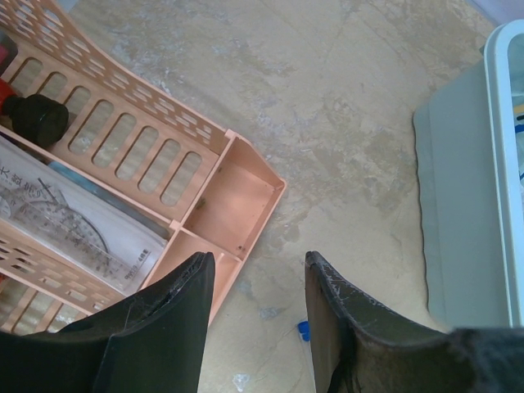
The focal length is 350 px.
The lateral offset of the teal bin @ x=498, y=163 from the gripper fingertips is 6.9 inches to the right.
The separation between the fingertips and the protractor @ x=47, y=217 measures 9.2 inches.
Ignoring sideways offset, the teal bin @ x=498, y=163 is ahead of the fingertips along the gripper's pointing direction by 4.6 inches.
